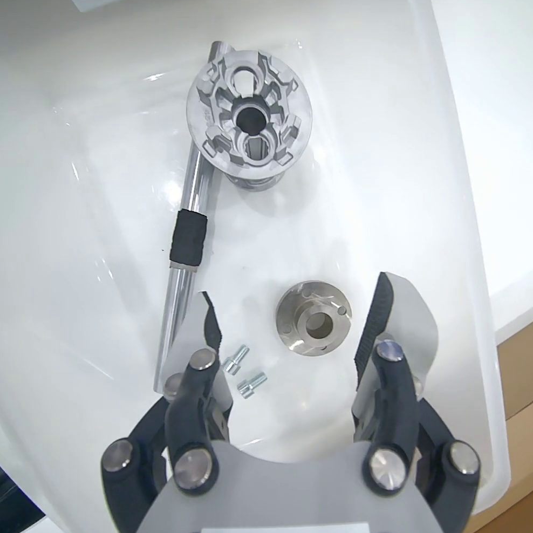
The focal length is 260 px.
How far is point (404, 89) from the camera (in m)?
0.19
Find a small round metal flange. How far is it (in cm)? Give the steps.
Location: (314, 326)
Endpoints: (275, 318), (350, 318)
Size in pixels = 350 − 275 = 75 px
Actual size ≈ 5.6 cm
Depth = focal length × actual size ÷ size in pixels = 260 × 5.6 ÷ 75 = 19.4 cm
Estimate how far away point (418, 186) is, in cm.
20.0
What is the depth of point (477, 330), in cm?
22.5
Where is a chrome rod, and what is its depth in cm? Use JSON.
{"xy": [183, 263], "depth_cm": 16.6}
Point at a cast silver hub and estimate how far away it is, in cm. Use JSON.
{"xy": [248, 129], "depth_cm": 12.6}
